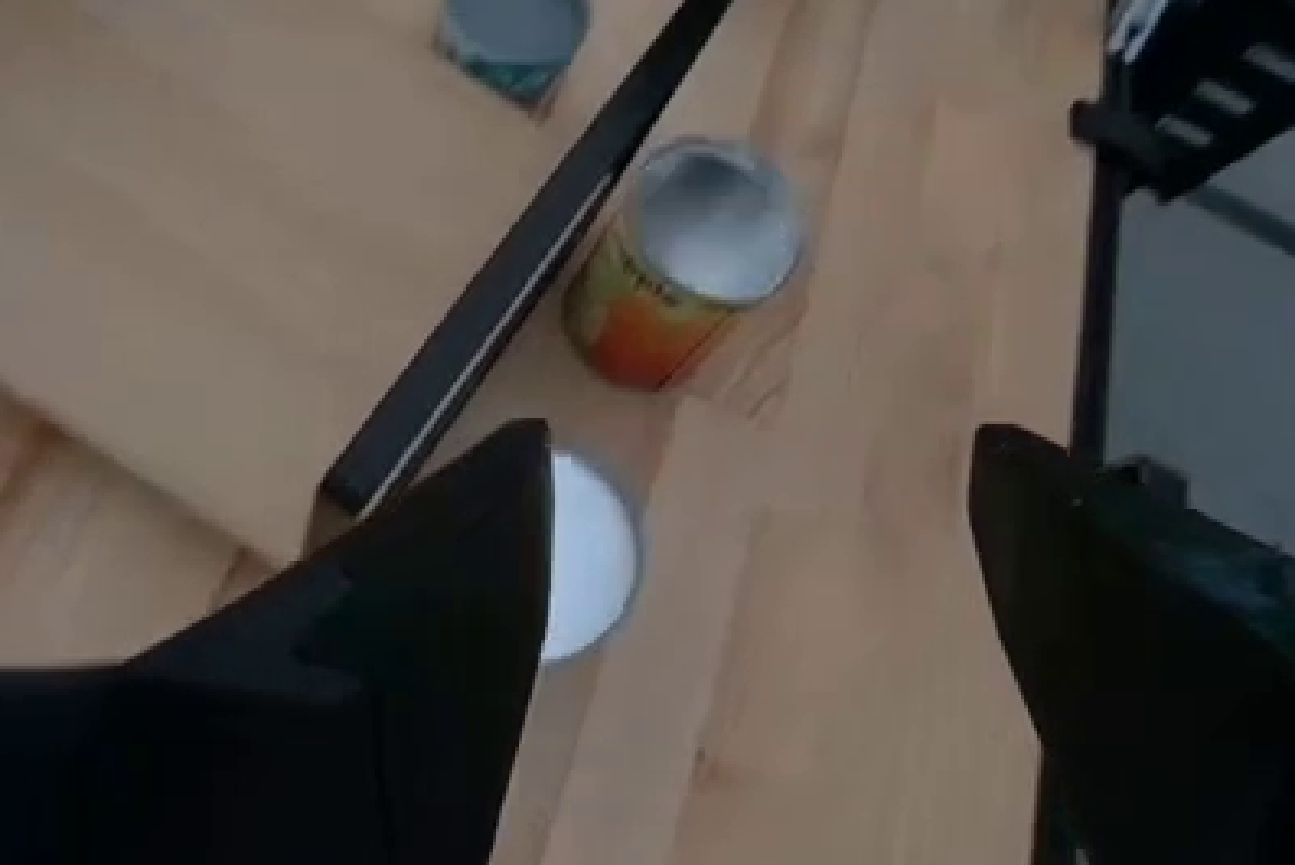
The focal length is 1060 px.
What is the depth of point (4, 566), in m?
0.34
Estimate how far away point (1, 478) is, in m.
0.35
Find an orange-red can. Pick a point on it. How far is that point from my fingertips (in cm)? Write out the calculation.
Where the fingertips would meet: pixel (780, 483), depth ≈ 11.0 cm
Orange-red can: pixel (693, 256), depth ≈ 37.8 cm
Forward = object depth - fingertip depth = 37.8 - 11.0 = 26.8 cm
Right of the fingertips ≈ -0.6 cm
Down from the fingertips ≈ -3.4 cm
Total distance = √(forward² + right² + down²) = √(26.8² + (-0.6)² + (-3.4)²) = 27.0 cm
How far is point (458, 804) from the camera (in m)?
0.07
